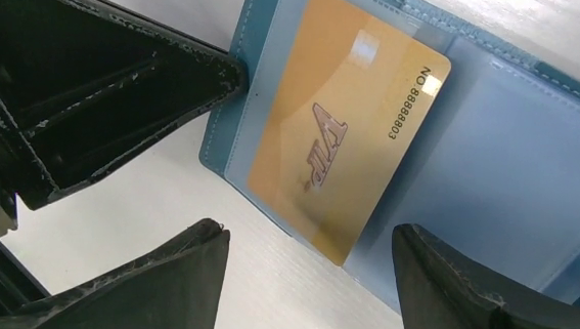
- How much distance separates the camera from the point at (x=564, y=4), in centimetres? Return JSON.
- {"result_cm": 12.0}
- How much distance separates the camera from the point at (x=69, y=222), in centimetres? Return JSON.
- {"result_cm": 28.8}
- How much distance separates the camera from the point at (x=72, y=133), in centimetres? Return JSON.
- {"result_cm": 14.5}
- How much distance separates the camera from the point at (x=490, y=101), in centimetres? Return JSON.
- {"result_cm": 13.7}
